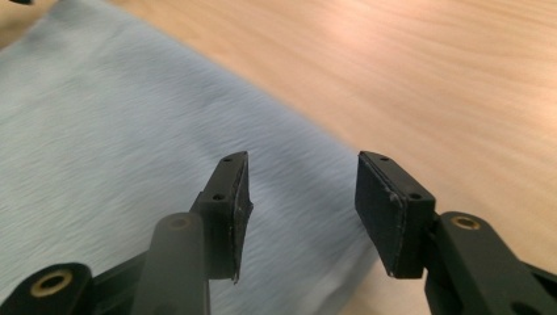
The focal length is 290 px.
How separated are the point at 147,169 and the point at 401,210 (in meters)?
0.148

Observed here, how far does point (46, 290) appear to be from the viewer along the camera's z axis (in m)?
0.049

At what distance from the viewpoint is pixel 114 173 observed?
0.175 metres

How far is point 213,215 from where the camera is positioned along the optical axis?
0.230 feet

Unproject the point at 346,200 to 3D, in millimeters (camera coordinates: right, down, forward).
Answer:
(33, 21, 140)

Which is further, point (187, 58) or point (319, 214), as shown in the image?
point (187, 58)

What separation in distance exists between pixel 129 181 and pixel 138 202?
0.055 feet

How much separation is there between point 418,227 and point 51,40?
0.332 m

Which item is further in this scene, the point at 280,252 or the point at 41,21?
the point at 41,21

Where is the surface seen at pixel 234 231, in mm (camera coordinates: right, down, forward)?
(-11, 19, 72)

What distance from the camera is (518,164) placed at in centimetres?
14.3

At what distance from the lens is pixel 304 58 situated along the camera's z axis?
0.682 ft

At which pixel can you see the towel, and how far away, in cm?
(132, 151), 18.0 cm

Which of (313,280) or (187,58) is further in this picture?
(187,58)

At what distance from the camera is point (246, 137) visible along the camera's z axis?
0.171 meters

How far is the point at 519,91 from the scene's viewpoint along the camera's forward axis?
0.539 feet

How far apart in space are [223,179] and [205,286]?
0.121 ft

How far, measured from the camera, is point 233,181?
3.21 inches
